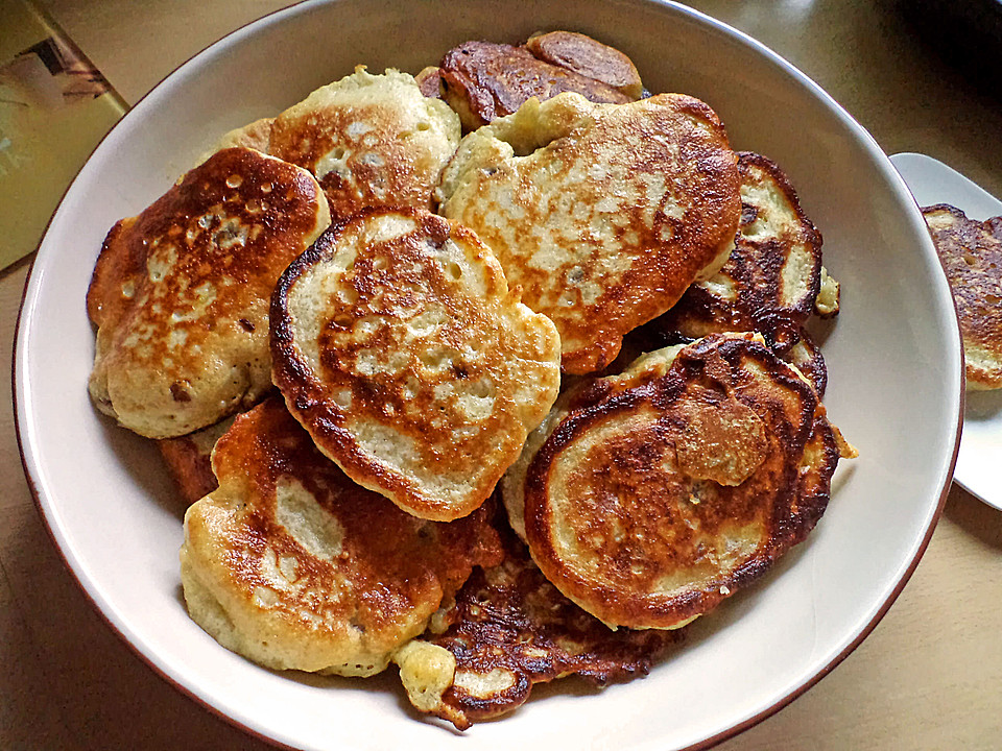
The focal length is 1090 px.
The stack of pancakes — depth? 11.8 inches.
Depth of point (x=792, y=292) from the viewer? 13.6 inches.
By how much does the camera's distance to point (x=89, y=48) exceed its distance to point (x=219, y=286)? 3.5 inches.
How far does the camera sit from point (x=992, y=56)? 16.3 inches.
